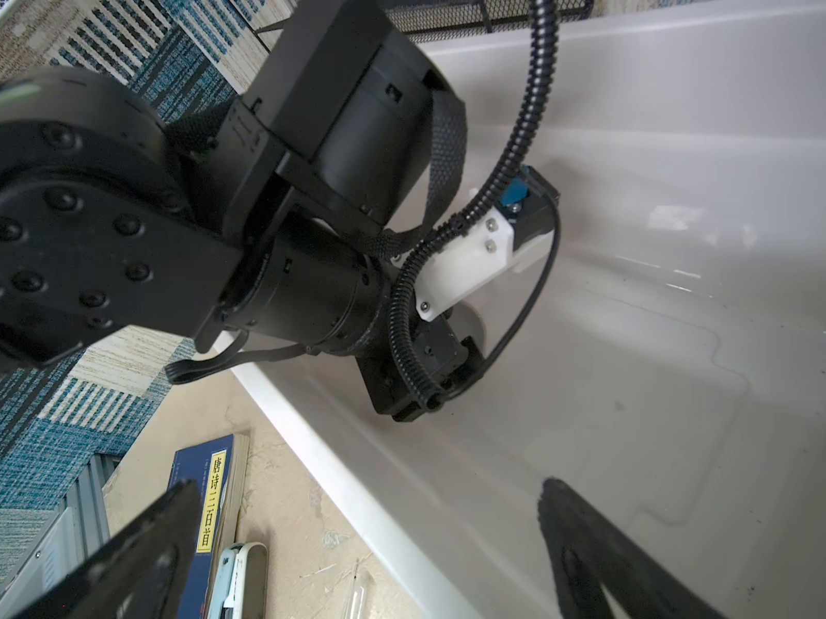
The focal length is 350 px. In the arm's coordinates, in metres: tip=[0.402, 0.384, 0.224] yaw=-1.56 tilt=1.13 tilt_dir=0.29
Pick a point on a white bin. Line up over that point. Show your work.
White bin: pixel (677, 385)
Spot straight below the gripper: (423, 515)
Offset right in the image ≈ 0.120 m
Offset up in the image ≈ 0.073 m
Image right, in the arm's axes = (cos(yaw), sin(yaw)) = (cos(-1.56), sin(-1.56)) = (0.011, -1.000)
Image up, in the arm's axes = (-sin(yaw), cos(yaw)) = (1.000, 0.011)
Move = offset right × image right + offset up × image up = 0.120 × (0.011, -1.000) + 0.073 × (1.000, 0.011) = (0.074, -0.119) m
Target = tip + move = (0.402, 0.384) + (0.074, -0.119) = (0.476, 0.265) m
Distance to move = √(0.074² + (-0.119)²) = 0.140 m
Lined up already (within 0.02 m)? 0.140 ≥ 0.02, so no
